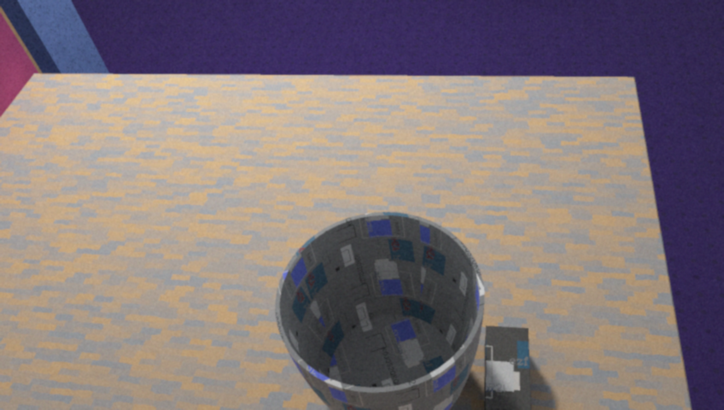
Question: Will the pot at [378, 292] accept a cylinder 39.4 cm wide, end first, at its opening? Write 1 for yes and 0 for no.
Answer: 0

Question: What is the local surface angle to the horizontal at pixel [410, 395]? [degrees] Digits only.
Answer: 88

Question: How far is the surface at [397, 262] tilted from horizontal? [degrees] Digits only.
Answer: 83

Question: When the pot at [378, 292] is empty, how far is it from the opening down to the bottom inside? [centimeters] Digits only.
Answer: 17.8

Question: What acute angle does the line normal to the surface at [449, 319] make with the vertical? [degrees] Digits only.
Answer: 79

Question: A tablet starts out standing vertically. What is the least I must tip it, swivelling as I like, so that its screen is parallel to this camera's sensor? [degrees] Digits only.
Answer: 49

